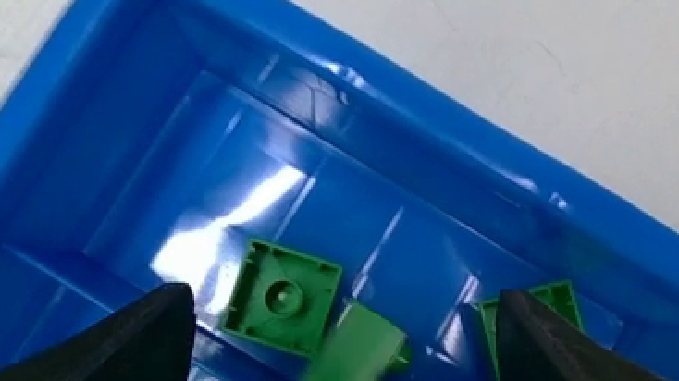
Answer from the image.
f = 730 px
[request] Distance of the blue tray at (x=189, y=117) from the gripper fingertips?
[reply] About 135 mm.
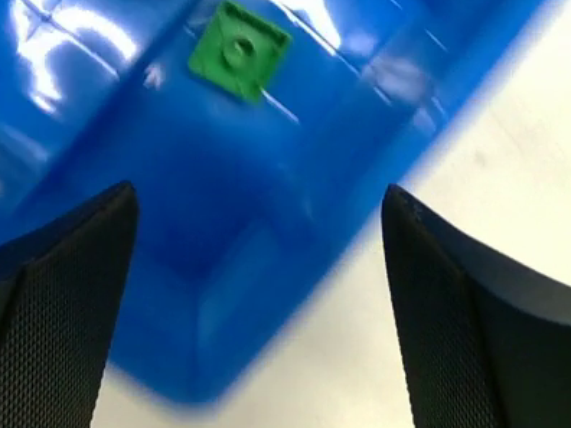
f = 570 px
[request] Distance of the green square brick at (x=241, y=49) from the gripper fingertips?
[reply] About 96 mm.
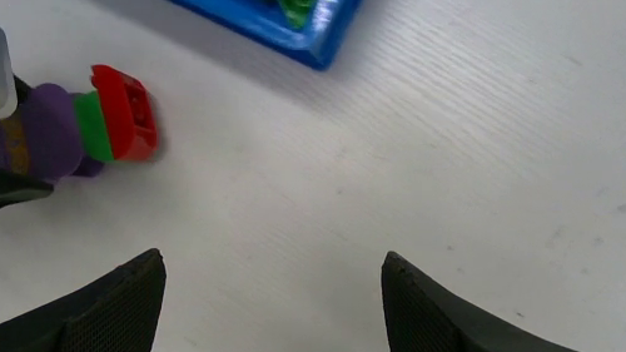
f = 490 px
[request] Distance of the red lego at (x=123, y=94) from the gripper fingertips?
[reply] About 211 mm.
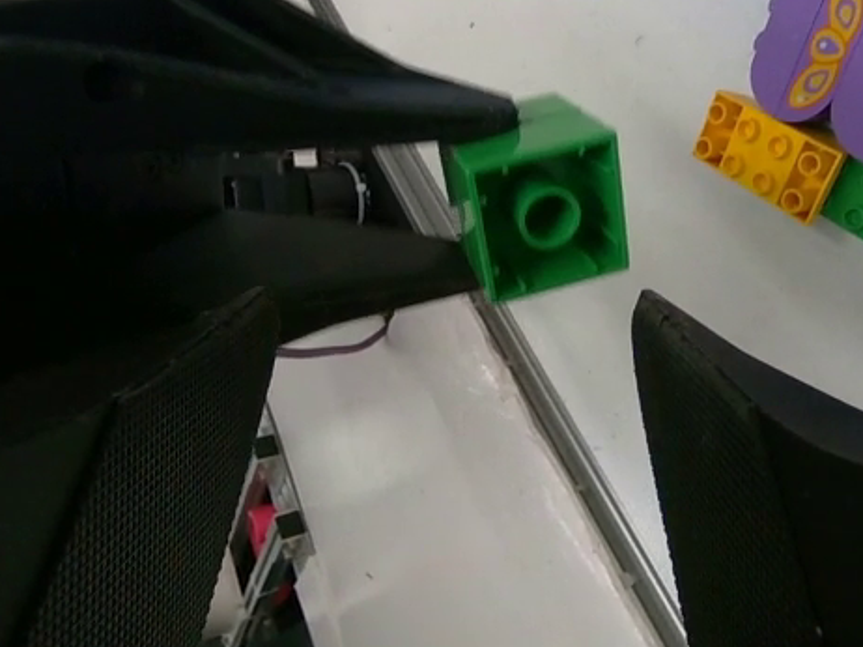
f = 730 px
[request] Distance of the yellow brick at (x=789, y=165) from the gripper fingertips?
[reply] About 192 mm.
